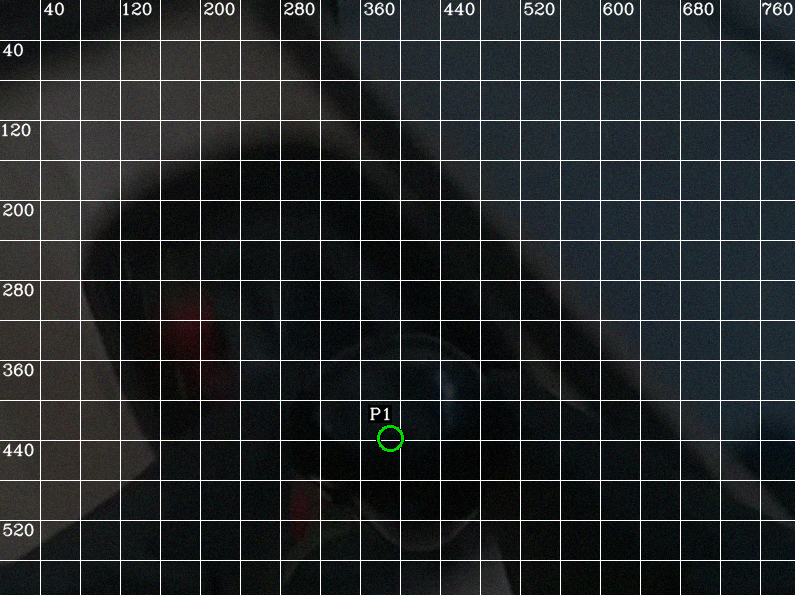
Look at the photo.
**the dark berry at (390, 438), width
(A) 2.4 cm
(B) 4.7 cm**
(A)

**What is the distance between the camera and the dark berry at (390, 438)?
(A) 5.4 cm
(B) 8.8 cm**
(B)

